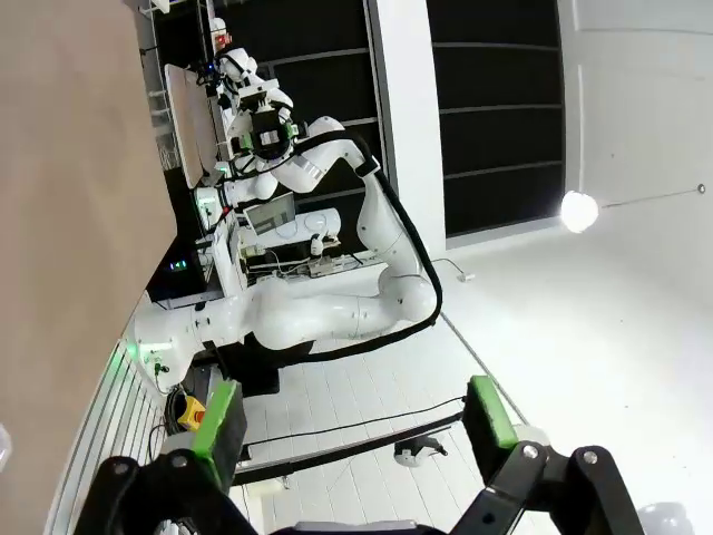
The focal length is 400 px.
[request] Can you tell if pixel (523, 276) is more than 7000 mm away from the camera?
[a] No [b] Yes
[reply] a
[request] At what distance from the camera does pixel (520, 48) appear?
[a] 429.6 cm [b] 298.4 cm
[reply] a
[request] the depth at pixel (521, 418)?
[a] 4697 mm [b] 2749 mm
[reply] b
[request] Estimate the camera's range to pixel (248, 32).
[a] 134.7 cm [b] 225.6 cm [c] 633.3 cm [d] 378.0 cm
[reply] d
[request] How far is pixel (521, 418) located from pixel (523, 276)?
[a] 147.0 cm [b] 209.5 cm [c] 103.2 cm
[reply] b
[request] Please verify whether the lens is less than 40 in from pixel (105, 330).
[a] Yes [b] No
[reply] a
